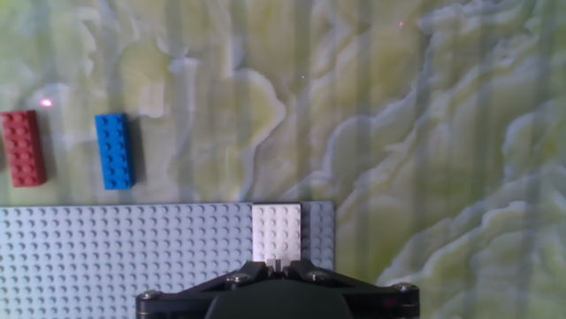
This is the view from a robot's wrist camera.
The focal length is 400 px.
direct distance the white brick seen at (276, 232)–the green marbled mat seen at (399, 115):
4 in
depth reading for the green marbled mat seen at (399, 115):
10 in
the blue brick seen at (116, 151) depth:
10 in
the red brick seen at (23, 148) depth (from camera):
10 in
depth of the white brick seen at (276, 232):
11 in
